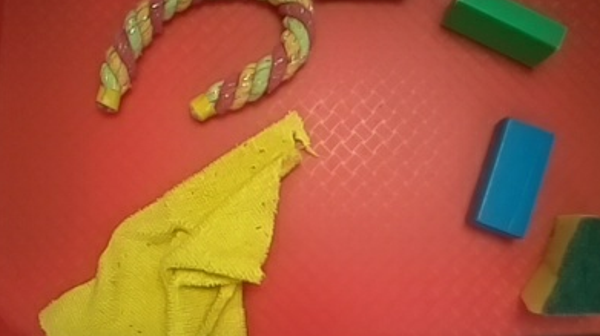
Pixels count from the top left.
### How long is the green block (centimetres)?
It measures roughly 6.3cm.

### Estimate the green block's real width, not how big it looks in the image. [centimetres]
2.9cm, roughly.

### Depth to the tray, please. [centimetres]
Somewhere near 28.1cm.

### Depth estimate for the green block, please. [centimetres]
Approximately 26.9cm.

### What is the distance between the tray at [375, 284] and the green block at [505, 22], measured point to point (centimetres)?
Looks like 15.9cm.

